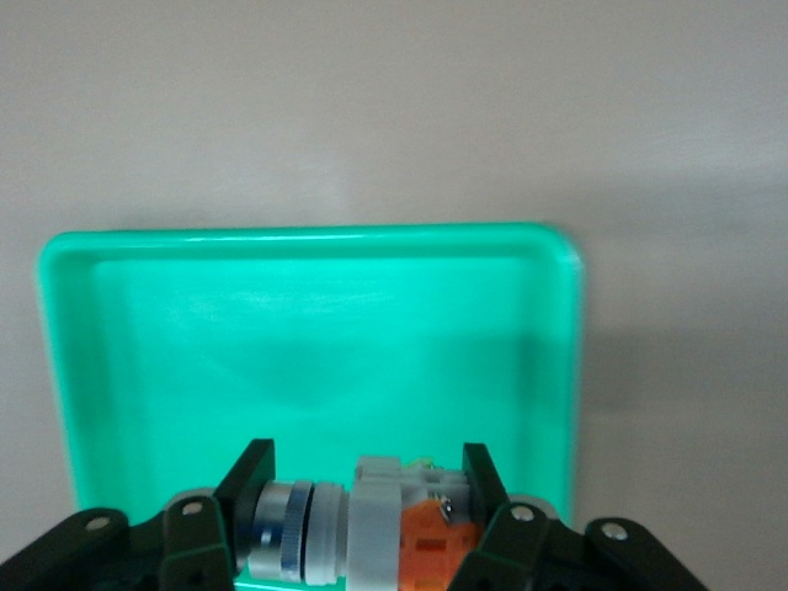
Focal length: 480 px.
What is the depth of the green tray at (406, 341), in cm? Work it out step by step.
True size ≈ 34.0 cm
Opposite edges: (55, 375), (576, 370)
Size in pixels = √((576 − 55)² + (375 − 370)²) = 521 px
Depth = focal length × true size / size in pixels = 480 × 34.0 / 521 = 31.3 cm
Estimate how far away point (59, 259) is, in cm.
31.0
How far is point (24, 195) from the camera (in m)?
0.323
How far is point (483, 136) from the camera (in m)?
0.273
